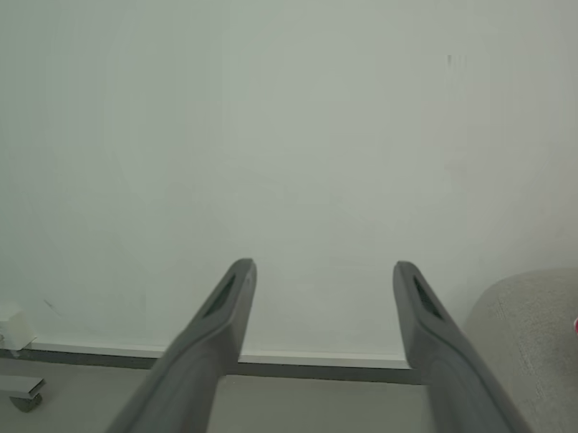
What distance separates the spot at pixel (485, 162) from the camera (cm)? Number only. 49.5
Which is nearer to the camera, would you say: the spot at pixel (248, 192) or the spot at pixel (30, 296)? spot at pixel (248, 192)
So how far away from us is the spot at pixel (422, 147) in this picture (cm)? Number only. 51.4
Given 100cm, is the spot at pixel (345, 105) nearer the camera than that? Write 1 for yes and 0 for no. 1
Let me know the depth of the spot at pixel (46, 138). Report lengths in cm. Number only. 68.8
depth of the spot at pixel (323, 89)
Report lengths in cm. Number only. 52.6
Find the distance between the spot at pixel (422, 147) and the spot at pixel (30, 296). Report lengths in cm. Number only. 94.3
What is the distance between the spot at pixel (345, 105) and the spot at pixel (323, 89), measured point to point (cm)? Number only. 4.0
